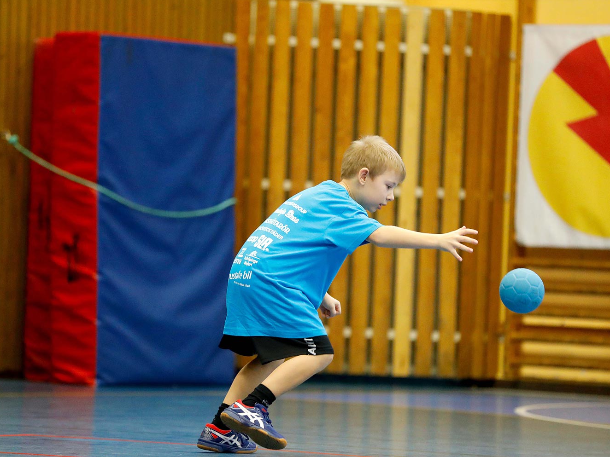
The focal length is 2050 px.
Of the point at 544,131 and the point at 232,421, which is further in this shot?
the point at 544,131

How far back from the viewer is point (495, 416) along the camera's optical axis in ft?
43.8

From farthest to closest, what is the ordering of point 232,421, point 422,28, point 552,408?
point 422,28 → point 552,408 → point 232,421

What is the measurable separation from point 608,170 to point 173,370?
4.29 meters

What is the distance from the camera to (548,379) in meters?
18.0

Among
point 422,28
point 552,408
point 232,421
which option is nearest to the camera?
point 232,421

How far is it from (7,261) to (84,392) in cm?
262

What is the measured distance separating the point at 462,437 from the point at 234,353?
6.57 meters

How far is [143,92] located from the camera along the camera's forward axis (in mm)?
15738

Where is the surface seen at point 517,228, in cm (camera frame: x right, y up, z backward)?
(188, 0, -1811)

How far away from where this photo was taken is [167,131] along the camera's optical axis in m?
16.0

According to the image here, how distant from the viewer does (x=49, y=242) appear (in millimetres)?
15837

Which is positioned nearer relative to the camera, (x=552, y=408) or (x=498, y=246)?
(x=552, y=408)

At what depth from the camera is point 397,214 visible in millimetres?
17557

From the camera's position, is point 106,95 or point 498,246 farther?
point 498,246

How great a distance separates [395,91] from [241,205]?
165 centimetres

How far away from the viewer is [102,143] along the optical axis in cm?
1544

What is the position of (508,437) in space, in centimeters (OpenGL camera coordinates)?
(109, -113, -1100)

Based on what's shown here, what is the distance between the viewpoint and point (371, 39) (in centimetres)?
1746

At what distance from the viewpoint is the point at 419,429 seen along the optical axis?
11589 millimetres

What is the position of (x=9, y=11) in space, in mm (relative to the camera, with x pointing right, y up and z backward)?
(-2377, 1748, -16536)

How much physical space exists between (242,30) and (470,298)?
3.12m

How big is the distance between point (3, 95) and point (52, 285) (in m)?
1.87
